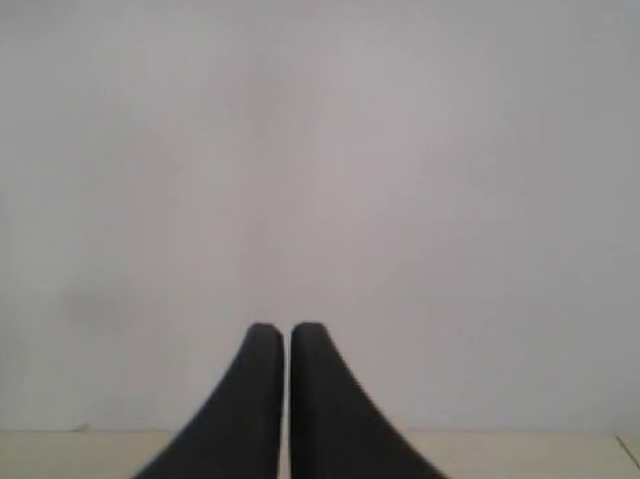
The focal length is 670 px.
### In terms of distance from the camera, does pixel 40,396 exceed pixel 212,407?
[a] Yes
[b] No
[a]

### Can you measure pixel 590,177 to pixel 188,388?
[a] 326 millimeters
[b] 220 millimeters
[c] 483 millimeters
[c]

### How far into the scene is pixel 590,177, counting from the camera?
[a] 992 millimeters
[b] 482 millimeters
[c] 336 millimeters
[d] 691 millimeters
[d]

